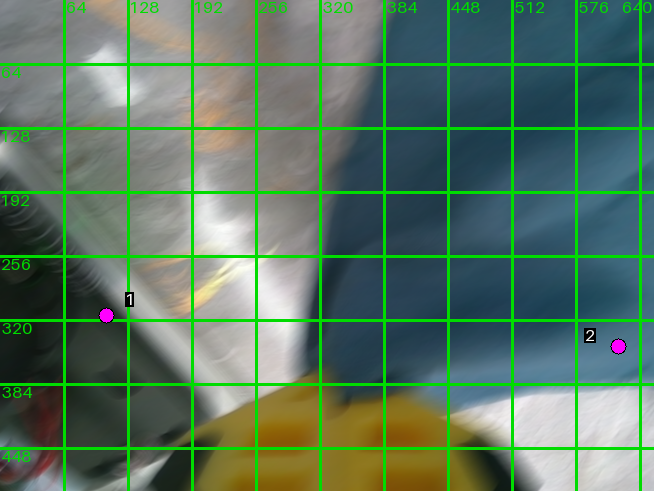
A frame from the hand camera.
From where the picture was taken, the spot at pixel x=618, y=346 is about 166 mm away.
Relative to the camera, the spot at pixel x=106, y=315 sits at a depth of 146 mm.
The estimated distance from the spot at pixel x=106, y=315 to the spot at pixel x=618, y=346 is 205 mm.
